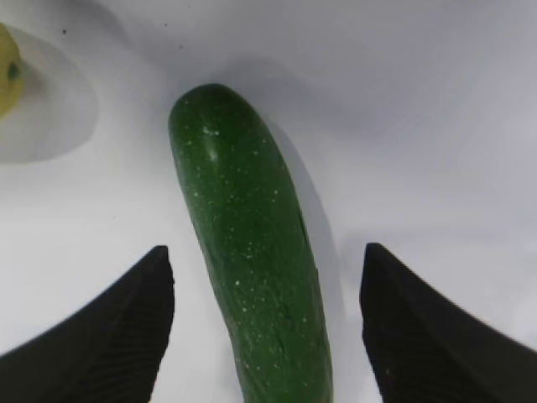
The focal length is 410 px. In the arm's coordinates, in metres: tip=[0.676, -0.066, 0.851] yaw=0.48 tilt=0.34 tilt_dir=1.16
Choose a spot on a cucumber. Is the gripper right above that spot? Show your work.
Cucumber: at (252, 243)
Going straight down, the gripper lands at: (247, 245)
Gap right in the picture ≈ 0.001 m
Gap up in the picture ≈ 0.000 m
Picture right, in the arm's axes = (cos(yaw), sin(yaw)) = (cos(0.48), sin(0.48)) = (0.887, 0.462)
Picture up, in the arm's axes = (-sin(yaw), cos(yaw)) = (-0.462, 0.887)
Move = gap right × picture right + gap up × picture up = 0.001 × (0.887, 0.462) + 0.000 × (-0.462, 0.887) = (0.001, 0.000) m
New position = tip + move = (0.676, -0.066) + (0.001, 0.000) = (0.677, -0.066) m
Length of the move = √(0.001² + 0.000²) = 0.001 m
Lined up (within 0.02 m)? 0.001 < 0.02, so yes
